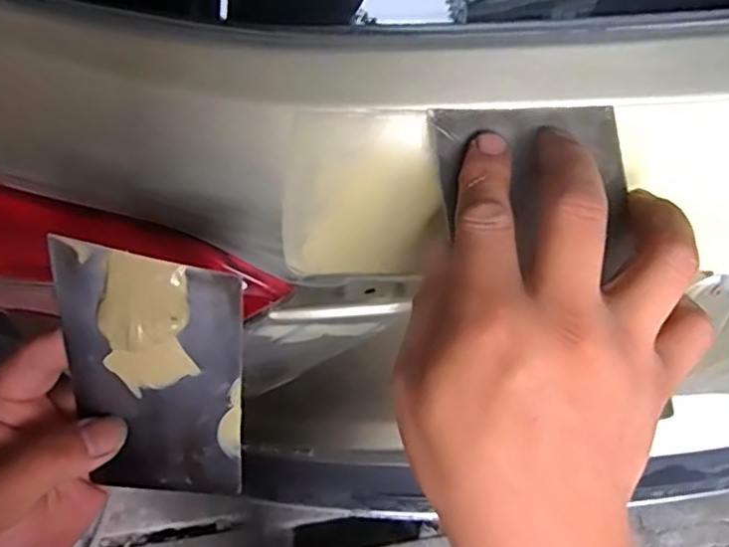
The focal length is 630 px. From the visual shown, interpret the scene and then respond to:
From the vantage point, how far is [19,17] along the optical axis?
0.880ft

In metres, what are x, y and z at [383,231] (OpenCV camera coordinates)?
(0.009, -0.020, 0.290)

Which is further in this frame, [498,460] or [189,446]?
[189,446]

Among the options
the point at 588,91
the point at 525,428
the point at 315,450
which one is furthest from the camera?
the point at 315,450

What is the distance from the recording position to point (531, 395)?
19.9cm

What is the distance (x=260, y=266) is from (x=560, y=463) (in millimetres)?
174

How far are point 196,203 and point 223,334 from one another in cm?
6.9

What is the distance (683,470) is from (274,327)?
58.1 cm

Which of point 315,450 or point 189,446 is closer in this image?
point 189,446

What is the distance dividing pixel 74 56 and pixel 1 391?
147 mm

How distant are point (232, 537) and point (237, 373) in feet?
3.952

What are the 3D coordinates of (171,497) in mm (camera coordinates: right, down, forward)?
(-424, 493, 1366)

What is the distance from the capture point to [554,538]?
19.3 cm

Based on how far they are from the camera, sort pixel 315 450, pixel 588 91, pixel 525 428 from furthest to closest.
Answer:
pixel 315 450 > pixel 588 91 > pixel 525 428

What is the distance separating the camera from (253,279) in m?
0.327

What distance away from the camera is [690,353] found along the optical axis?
22.3cm

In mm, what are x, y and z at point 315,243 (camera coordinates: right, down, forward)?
(-23, -15, 300)

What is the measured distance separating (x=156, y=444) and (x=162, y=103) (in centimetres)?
15.5

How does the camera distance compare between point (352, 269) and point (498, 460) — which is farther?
point (352, 269)

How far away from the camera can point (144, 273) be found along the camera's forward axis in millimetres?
241

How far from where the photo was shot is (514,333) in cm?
20.2

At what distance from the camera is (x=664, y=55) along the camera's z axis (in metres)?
0.258

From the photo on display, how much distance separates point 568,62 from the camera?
257mm
